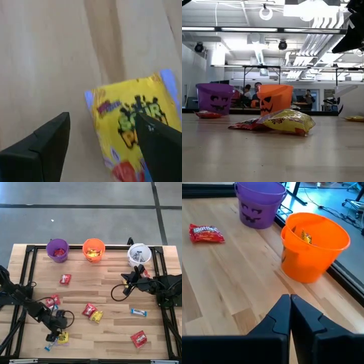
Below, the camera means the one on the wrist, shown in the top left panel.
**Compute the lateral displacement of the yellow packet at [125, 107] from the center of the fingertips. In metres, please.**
right by 0.017 m

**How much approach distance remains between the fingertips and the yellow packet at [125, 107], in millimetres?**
19 mm

